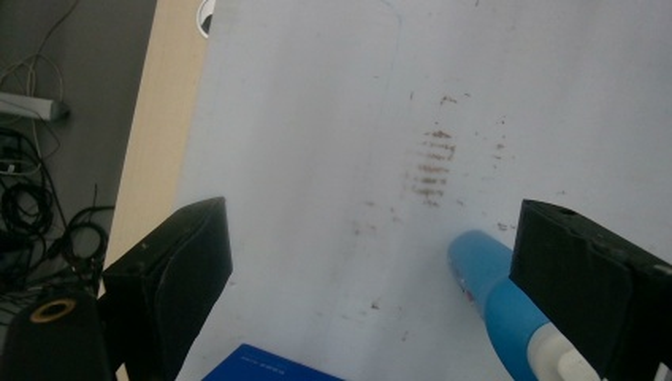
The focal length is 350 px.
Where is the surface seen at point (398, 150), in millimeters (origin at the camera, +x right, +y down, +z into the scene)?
(61, -40, 337)

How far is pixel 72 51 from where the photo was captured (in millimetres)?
1100

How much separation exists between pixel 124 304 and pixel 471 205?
1.024 feet

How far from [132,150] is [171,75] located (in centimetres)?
10.1

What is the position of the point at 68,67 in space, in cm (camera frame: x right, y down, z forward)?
(-86.5, -39.9, 110.3)

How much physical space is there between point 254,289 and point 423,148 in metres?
0.230

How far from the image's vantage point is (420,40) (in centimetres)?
33.0

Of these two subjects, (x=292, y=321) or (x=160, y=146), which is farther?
(x=160, y=146)

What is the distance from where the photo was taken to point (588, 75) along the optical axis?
11.93 inches

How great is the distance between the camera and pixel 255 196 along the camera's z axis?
36.7 cm

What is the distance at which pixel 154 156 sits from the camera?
40.1 centimetres

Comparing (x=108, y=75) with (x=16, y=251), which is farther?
(x=16, y=251)

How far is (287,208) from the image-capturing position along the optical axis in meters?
0.360

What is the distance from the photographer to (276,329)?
1.199 ft

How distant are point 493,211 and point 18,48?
1.535m

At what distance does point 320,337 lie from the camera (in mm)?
356

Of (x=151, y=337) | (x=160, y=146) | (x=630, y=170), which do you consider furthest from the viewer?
(x=160, y=146)
